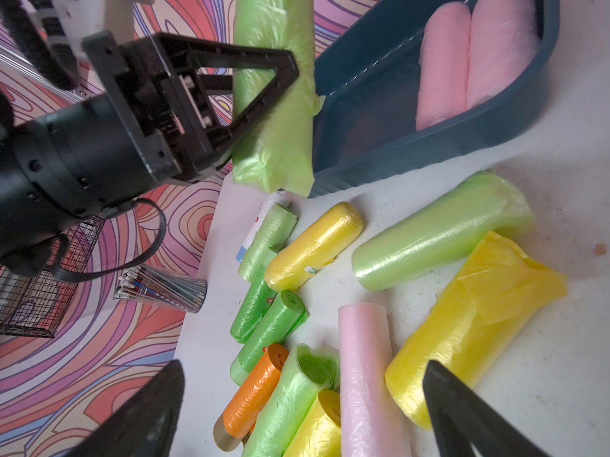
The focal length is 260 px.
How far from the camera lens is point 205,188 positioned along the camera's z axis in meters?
0.889

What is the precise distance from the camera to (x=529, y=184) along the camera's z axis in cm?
21.7

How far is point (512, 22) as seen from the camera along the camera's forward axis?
23.4cm

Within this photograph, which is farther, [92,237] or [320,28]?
[92,237]

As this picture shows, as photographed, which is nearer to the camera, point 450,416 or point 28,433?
point 450,416

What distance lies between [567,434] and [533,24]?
11.49 inches

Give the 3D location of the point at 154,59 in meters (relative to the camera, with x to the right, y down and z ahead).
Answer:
(-0.079, -0.082, 0.133)

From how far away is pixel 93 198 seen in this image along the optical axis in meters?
0.154

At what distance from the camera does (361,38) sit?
404 millimetres

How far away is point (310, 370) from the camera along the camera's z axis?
0.911 feet

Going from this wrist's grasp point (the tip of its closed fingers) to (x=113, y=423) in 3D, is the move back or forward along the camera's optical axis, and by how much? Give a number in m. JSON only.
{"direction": "back", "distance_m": 0.030}

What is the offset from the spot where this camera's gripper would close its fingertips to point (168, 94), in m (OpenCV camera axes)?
(-0.073, -0.117, 0.040)

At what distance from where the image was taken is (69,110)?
0.147 m

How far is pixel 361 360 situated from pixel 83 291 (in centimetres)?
72.5

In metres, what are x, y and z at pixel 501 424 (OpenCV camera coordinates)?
(0.050, 0.046, 0.065)

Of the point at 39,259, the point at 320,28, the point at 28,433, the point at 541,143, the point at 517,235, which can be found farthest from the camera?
the point at 28,433

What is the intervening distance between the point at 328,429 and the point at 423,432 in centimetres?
8.3

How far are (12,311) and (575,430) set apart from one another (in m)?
0.875

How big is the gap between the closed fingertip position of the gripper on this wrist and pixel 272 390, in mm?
273

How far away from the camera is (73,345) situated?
0.605 metres

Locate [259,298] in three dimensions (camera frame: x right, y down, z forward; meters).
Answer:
(-0.073, 0.104, 0.408)

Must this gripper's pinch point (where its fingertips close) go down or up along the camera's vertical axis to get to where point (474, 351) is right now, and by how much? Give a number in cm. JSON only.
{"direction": "down", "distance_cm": 2.9}

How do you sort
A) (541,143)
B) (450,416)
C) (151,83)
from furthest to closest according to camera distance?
(541,143) → (151,83) → (450,416)

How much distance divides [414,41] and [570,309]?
0.367m

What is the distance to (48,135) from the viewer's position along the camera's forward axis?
141 millimetres

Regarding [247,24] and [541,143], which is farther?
[541,143]

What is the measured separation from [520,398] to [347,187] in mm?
273
